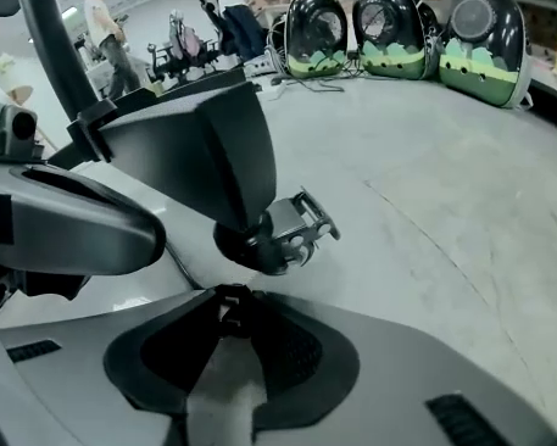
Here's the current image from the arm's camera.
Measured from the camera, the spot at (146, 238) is 0.063 metres away.
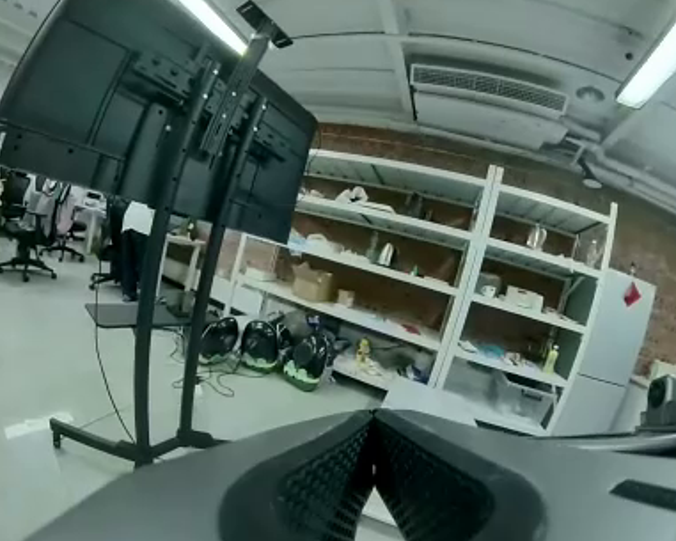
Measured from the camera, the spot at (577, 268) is 1.484 metres away.
